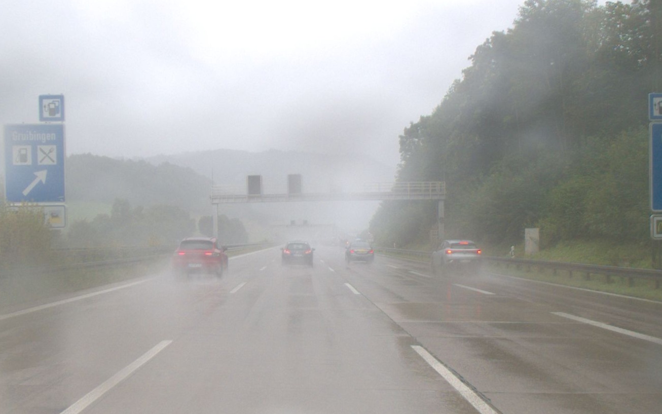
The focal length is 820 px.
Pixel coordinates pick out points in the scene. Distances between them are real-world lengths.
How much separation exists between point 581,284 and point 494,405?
2272 centimetres

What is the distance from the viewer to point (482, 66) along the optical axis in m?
80.8

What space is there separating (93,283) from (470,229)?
40.3m

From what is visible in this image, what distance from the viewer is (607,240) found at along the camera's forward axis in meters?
27.6

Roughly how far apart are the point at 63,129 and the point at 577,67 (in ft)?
56.4

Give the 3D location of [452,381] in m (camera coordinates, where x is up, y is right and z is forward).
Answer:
(-1.87, 1.37, 9.18)

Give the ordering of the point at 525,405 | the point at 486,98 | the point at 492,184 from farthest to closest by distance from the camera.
the point at 486,98 → the point at 492,184 → the point at 525,405

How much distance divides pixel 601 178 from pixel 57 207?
59.6ft

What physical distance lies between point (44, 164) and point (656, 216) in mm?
20109

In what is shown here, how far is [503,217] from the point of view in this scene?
185 feet

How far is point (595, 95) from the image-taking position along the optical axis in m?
27.7

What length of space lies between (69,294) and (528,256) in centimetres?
3018

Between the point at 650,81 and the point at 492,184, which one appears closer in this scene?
the point at 650,81

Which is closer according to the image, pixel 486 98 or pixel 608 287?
pixel 608 287

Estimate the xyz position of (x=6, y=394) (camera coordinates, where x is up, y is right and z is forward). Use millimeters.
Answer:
(-5866, -10618, 26406)

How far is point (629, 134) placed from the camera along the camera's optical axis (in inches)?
1035

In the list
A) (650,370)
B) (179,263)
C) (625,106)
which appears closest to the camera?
(650,370)

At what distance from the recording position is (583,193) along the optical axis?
27926mm

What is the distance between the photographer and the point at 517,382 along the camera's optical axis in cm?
911

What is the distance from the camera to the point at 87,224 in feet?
88.7

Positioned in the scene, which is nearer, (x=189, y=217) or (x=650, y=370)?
(x=650, y=370)

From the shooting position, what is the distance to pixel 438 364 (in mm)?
10191

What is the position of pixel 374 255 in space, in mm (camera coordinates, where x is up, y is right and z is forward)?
(-3198, 3025, 56538)
